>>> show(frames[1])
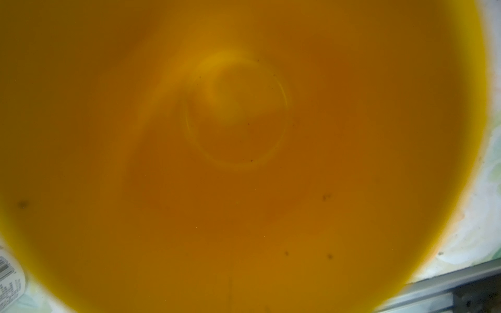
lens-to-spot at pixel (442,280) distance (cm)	23.0
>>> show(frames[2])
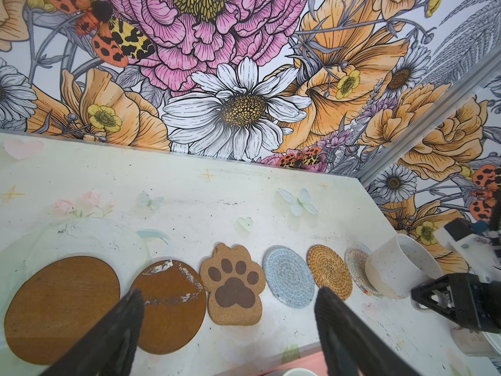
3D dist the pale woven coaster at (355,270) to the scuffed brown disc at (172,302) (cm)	40.9
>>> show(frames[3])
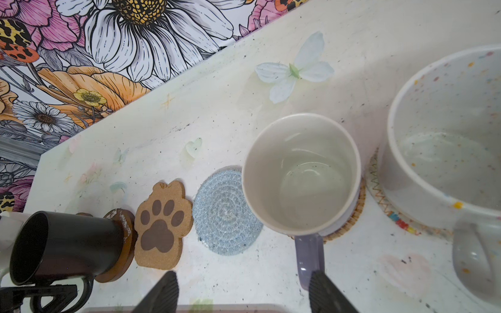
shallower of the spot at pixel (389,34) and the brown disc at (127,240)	spot at pixel (389,34)
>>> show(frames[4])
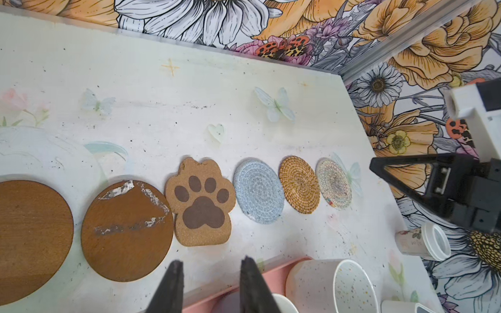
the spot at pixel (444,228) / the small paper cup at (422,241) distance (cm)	17.2
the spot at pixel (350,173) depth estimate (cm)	65.4
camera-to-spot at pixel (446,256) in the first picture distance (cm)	22.3
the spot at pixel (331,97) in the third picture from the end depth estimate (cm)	52.8
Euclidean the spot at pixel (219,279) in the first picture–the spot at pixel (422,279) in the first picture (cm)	30.8
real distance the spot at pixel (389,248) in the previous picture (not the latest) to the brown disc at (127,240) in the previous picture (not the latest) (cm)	34.6
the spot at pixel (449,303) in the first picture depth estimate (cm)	23.8
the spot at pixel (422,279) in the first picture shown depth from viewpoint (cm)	22.7
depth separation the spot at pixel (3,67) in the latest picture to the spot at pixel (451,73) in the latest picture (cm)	42.2
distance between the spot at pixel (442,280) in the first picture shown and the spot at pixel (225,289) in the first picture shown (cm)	33.2
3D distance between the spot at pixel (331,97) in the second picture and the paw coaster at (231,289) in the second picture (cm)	46.3
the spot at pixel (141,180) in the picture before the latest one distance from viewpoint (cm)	35.9
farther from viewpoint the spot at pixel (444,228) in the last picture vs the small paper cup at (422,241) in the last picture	spot at pixel (444,228) in the last picture
